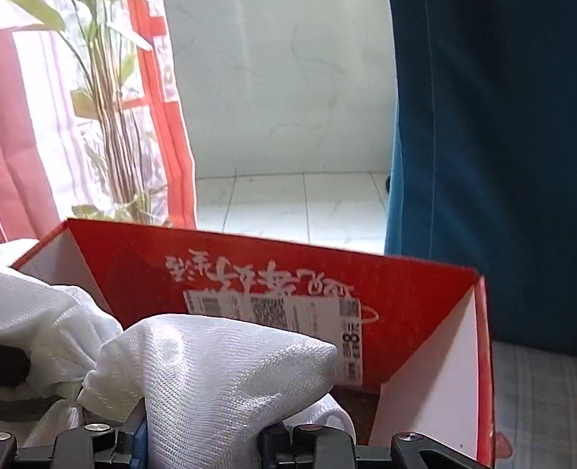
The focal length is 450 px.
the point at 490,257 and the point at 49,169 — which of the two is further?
the point at 49,169

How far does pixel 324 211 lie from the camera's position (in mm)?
1731

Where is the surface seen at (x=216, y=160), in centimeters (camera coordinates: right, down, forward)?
(-32.1, -34.3, 207.1)

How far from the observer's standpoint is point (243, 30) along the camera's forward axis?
1779 mm

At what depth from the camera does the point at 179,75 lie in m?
1.89

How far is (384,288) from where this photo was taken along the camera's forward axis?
0.915 ft

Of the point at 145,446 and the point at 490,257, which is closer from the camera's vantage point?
the point at 145,446

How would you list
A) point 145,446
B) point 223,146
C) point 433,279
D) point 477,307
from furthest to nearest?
point 223,146 > point 433,279 > point 477,307 > point 145,446

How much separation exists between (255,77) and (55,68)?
132.1cm

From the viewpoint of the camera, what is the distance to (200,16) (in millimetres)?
1754

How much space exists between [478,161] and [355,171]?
5.670 ft

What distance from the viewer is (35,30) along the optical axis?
58.1cm

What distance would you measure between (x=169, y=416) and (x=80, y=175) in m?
0.73

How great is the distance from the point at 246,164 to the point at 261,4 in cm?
73.3

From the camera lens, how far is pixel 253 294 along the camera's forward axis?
309 millimetres

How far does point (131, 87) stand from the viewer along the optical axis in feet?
2.67

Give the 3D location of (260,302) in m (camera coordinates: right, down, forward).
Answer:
(-0.019, 0.046, 0.310)

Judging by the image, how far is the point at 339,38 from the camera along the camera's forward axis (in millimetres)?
1781

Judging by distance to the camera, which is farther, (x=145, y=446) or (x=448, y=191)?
(x=448, y=191)

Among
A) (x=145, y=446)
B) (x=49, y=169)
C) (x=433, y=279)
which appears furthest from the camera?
(x=49, y=169)

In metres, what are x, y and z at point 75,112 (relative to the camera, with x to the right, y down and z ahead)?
(-0.351, -0.219, 0.699)

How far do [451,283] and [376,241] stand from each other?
50.48 inches

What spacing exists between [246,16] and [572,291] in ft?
5.71
